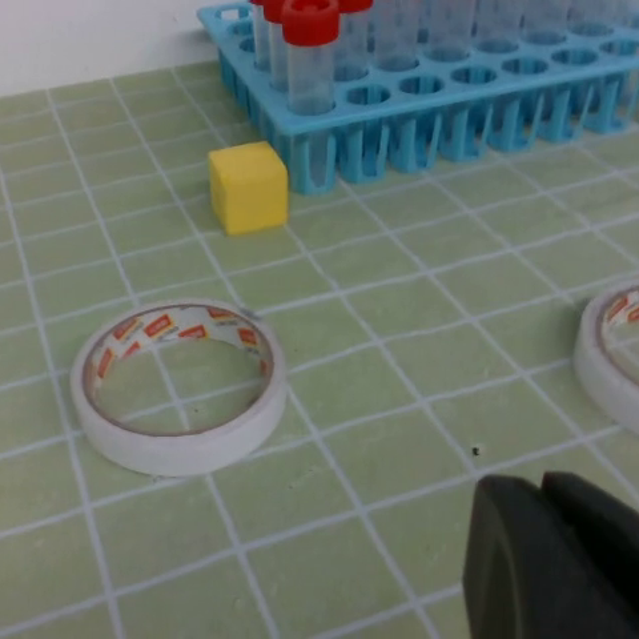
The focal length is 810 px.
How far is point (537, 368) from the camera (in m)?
0.35
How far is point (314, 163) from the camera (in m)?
0.46
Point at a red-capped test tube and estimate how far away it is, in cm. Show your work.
Position in the image: (310, 20)
Edges: (288, 57), (333, 57)
Apparent size = 333 - 288 = 45 px
True size ≈ 2.4 cm
Depth = focal length · true size / apparent size = 810 · 2.4 / 45 = 43.2 cm
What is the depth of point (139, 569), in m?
0.29
